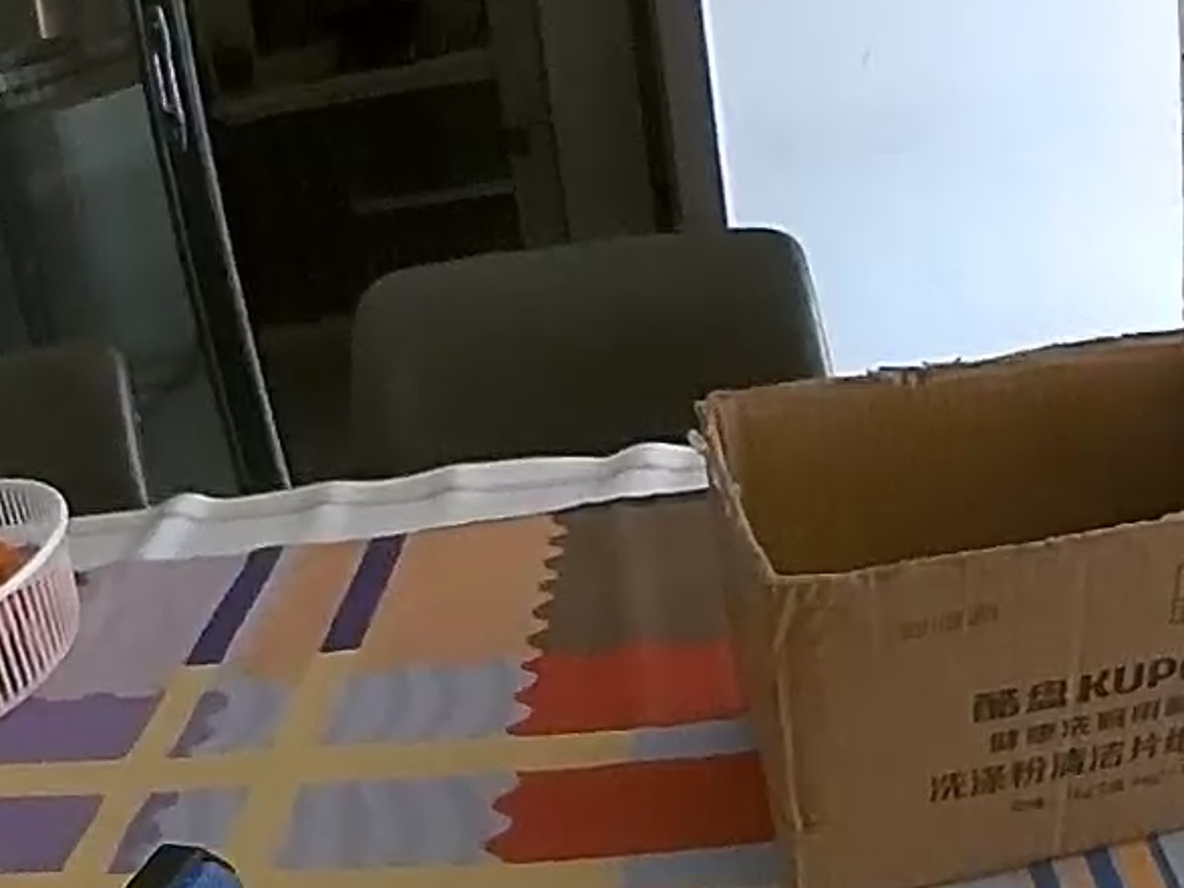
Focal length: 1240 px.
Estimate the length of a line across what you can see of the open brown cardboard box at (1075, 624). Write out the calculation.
Real span ≈ 20.7 cm
Endpoints: (1023, 350), (1117, 845)
Apparent span = √((1117 − 1023)² + (845 − 350)²) = 504 px
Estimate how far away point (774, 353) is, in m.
0.947
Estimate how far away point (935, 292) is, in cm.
159.9
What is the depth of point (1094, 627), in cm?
40.0
